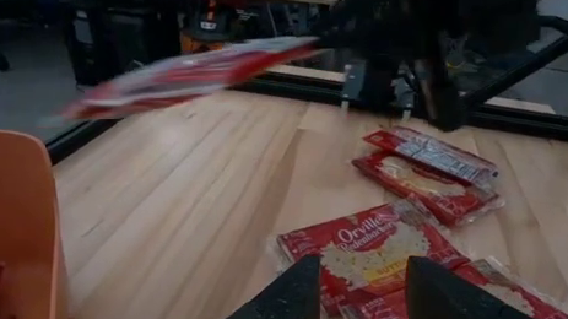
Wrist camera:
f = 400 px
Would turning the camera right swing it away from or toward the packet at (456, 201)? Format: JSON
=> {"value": "toward"}
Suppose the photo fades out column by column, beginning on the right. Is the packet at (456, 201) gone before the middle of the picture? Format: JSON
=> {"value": "yes"}
